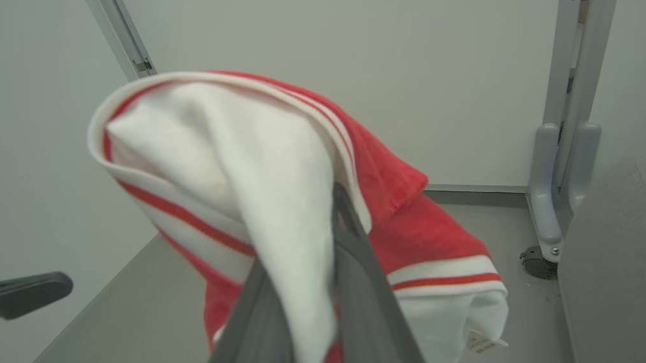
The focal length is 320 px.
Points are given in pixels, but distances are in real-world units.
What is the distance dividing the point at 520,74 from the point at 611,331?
48.9 centimetres

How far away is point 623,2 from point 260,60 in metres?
0.708

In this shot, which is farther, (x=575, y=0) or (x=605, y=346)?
(x=575, y=0)

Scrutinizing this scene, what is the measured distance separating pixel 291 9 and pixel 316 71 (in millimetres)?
143

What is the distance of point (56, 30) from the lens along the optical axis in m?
0.641

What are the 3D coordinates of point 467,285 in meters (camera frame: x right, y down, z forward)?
(0.062, 0.045, 0.134)

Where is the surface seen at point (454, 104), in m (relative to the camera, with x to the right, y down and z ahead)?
(0.290, -0.170, 0.695)

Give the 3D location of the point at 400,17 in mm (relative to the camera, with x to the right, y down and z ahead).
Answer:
(156, -330, 634)

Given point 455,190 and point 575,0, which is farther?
point 455,190

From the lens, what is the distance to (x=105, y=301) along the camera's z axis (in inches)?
33.05

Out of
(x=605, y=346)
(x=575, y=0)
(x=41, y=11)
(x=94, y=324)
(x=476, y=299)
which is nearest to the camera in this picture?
(x=476, y=299)

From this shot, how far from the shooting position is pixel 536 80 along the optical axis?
0.619 m

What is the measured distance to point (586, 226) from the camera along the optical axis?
42.1 cm

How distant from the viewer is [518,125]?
67.7cm

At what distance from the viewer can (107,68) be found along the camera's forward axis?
75.0cm

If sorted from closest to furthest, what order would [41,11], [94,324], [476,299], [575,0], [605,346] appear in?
[476,299], [605,346], [575,0], [41,11], [94,324]

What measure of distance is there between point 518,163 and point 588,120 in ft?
0.495

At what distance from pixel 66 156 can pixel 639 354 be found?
98.1cm

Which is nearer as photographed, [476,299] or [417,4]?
[476,299]

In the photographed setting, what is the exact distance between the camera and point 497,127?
2.279 ft

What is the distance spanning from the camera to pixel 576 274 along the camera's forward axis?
0.422m

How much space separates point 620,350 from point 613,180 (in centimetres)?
21.3

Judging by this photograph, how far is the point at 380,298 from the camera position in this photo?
2.65 inches
